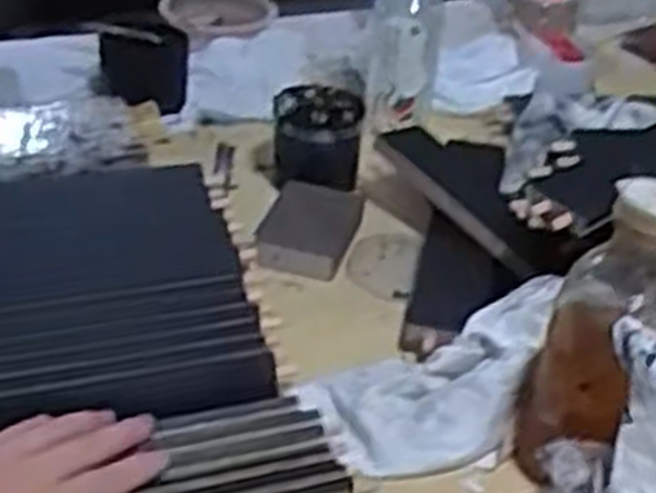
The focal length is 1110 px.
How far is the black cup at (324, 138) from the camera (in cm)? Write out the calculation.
Opposite edges: (318, 83), (318, 186)
Actual size ≈ 8.9 cm
Apparent size = 186 - 83 = 103 px
Depth = focal length * actual size / apparent size = 1110 * 8.9 / 103 = 95.9 cm
